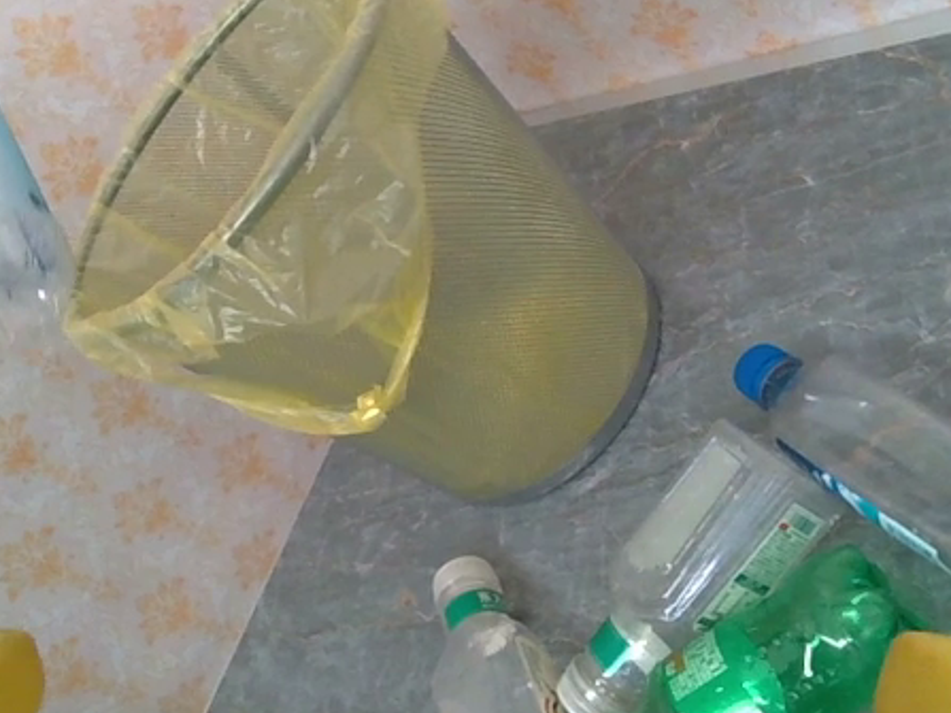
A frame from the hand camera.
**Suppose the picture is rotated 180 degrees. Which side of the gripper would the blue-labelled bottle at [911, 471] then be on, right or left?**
left

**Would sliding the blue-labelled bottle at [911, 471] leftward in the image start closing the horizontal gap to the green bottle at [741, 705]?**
yes

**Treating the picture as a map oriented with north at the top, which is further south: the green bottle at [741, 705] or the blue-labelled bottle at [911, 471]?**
the green bottle

